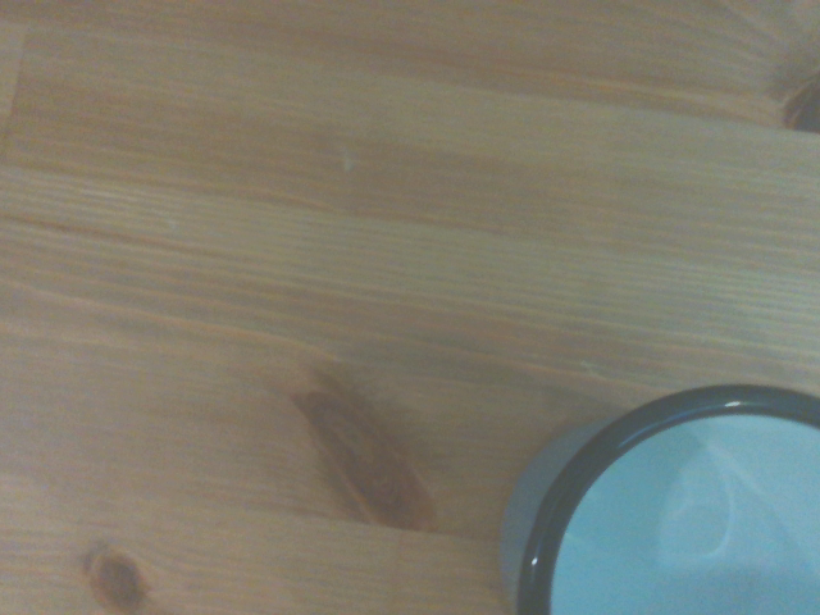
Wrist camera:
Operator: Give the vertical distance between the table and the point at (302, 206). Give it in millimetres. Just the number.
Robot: 0
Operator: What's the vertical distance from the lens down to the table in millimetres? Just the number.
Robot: 233
